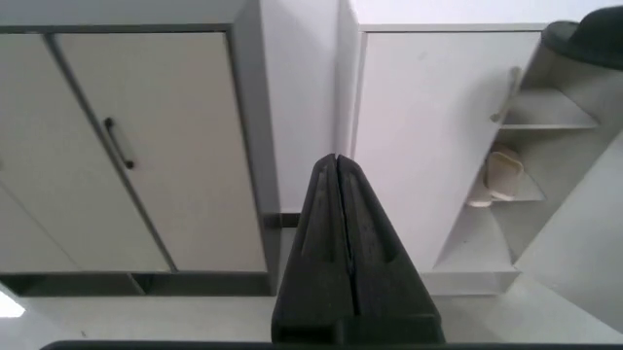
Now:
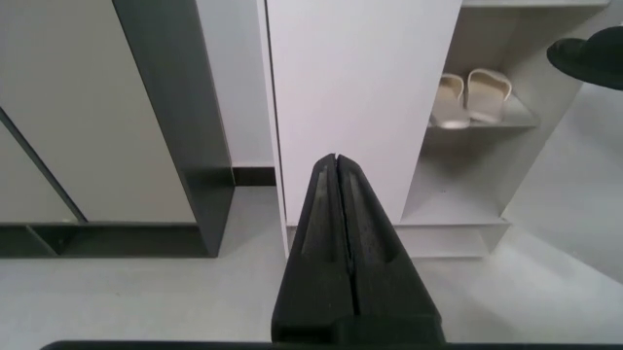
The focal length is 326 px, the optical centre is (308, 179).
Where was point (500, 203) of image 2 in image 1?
[514, 255]
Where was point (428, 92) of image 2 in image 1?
[466, 192]
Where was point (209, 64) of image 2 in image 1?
[275, 139]
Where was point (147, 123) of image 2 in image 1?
[249, 211]
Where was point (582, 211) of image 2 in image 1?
[579, 271]
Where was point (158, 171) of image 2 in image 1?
[248, 239]
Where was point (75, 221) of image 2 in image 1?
[168, 270]
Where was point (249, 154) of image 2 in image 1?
[298, 202]
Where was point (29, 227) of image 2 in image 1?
[129, 273]
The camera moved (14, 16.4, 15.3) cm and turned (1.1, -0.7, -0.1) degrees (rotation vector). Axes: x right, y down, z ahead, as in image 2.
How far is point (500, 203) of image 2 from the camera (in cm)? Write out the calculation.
Match in image 1: (514, 255)
Lens distortion: small
Without the rotation = (514, 255) rotated by (-1.1, 0.7, 0.1) degrees = (520, 263)
Parallax in y = 263 - 203 = 60 px
Pixels from centre = 263 - 179 = 84 px
Depth = (focal length × move down - pixels from centre × move ahead) / parallax = (326 × 16.4 - 84 × 15.3) / 60 = (5346.4 - 1285.2) / 60 = 4061.2 / 60 = 67.7 cm
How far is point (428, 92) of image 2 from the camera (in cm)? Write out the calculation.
Match in image 1: (466, 192)
Lens distortion: small
Without the rotation = (466, 192) rotated by (-1.1, 0.7, 0.1) degrees = (471, 199)
Parallax in y = 199 - 92 = 107 px
Pixels from centre = 199 - 179 = 20 px
Depth = (focal length × move down - pixels from centre × move ahead) / parallax = (326 × 16.4 - 20 × 15.3) / 107 = (5346.4 - 306) / 107 = 5040.4 / 107 = 47.1 cm
